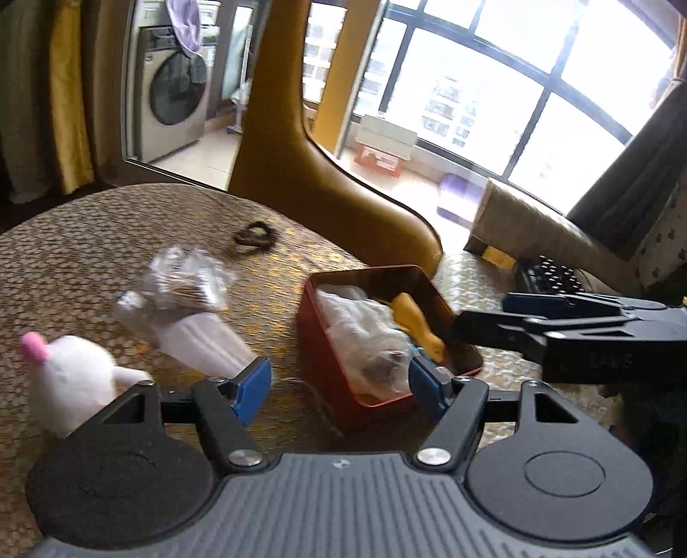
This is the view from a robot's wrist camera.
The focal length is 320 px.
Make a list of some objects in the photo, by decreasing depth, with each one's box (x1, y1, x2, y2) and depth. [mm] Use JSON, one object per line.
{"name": "red box", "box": [354, 143, 404, 178], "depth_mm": 2114}
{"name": "washing machine", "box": [134, 26, 217, 163], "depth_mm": 1343}
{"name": "brown leather chair", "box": [229, 0, 443, 276], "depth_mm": 759}
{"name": "yellow object", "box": [481, 246, 516, 270], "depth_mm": 736}
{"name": "yellow object", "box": [312, 0, 386, 155], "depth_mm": 661}
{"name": "black hair tie", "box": [234, 221, 277, 250], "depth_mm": 497}
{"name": "yellow object", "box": [390, 293, 446, 363], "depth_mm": 399}
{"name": "clear plastic bag", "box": [141, 246, 236, 312], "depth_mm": 373}
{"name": "red box", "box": [296, 265, 482, 432], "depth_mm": 334}
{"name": "clear plastic bag", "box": [317, 290, 412, 400], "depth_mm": 310}

